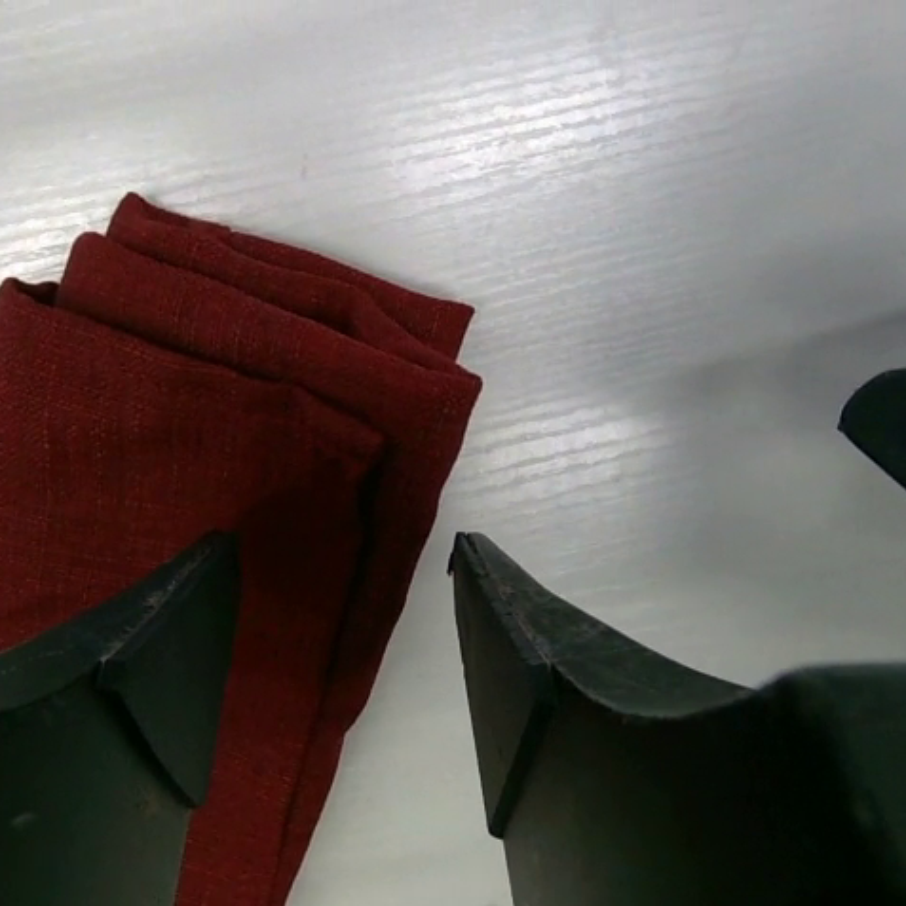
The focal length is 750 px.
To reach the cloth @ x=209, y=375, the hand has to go left.
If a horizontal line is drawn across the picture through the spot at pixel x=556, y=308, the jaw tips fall below it.
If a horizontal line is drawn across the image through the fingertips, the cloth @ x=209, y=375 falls above it.
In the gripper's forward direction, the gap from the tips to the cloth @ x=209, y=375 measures 29mm.
